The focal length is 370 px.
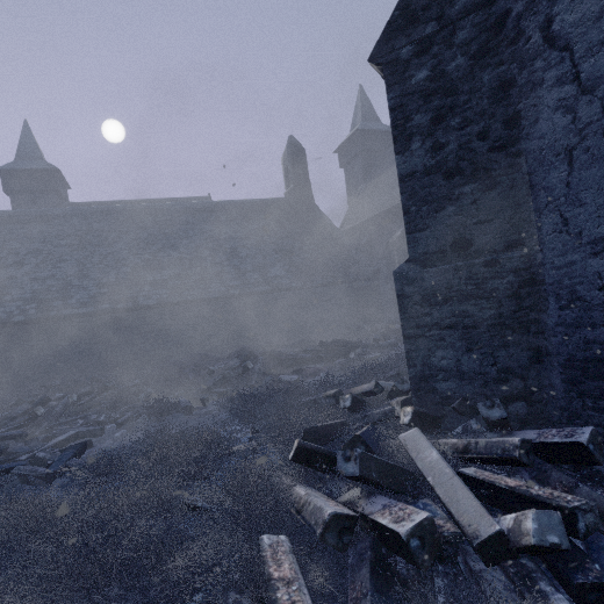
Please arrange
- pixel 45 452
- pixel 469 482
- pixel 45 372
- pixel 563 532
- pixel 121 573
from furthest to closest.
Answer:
pixel 45 372 > pixel 45 452 > pixel 469 482 > pixel 121 573 > pixel 563 532

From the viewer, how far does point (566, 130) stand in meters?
3.39

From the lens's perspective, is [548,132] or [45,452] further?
[45,452]

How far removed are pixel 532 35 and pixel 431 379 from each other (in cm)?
350

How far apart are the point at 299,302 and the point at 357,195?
1682 cm

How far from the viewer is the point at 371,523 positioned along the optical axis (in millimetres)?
2514

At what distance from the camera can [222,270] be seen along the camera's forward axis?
18292 millimetres

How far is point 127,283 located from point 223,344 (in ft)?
16.6

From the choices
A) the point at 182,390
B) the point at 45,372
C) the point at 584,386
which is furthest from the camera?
the point at 45,372

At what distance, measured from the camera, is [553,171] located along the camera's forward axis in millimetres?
3522

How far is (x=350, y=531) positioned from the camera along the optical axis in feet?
7.92

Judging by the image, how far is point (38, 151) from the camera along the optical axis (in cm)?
3080

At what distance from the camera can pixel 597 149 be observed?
125 inches

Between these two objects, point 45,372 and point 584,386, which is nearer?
point 584,386

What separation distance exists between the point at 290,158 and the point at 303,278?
412 inches

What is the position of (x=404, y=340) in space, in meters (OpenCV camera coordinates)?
(1.25, 0.48, 4.54)

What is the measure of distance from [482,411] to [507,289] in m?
1.29

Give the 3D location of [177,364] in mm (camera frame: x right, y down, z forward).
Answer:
(-3893, 1952, 11386)

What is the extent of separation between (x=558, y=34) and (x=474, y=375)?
10.6ft

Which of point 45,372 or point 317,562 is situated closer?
point 317,562

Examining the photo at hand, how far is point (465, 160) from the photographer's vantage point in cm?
409

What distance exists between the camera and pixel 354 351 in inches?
455

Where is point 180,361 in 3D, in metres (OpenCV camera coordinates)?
(-3.87, 1.92, 11.64)
